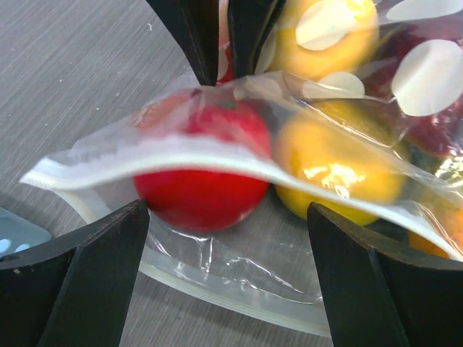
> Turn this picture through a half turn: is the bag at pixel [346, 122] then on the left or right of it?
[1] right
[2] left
[2] left
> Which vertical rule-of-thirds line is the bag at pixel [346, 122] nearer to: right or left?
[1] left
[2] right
[2] right
